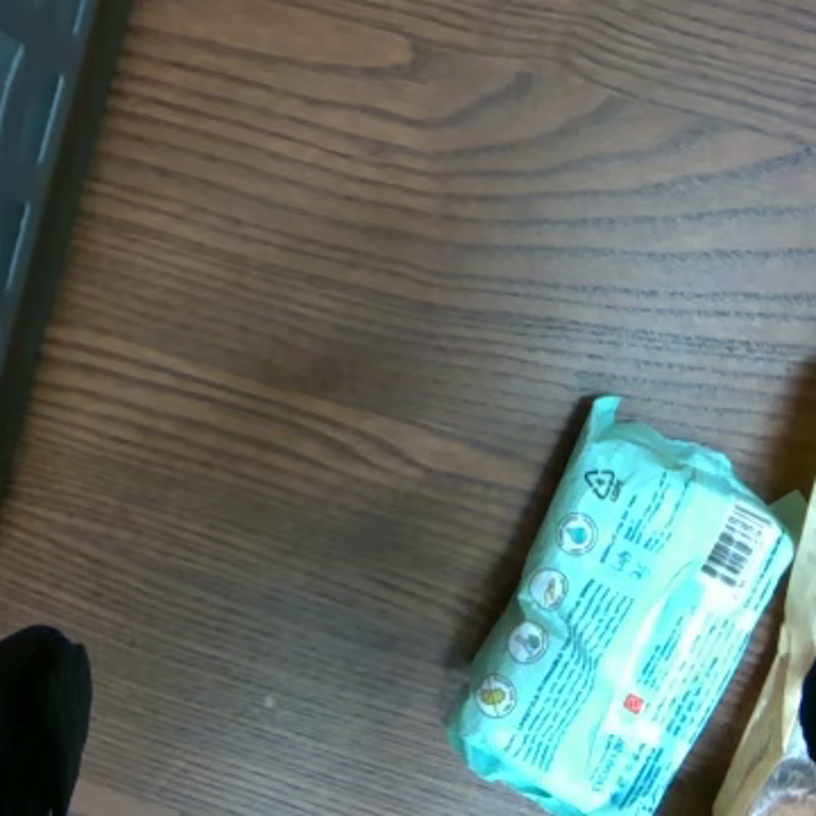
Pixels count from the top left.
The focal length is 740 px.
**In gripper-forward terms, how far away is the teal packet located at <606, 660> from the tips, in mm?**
100

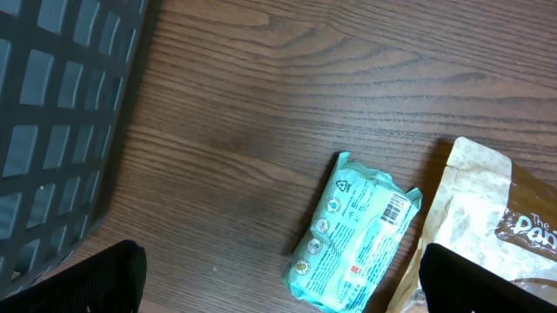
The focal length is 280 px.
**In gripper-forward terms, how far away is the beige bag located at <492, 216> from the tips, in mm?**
89

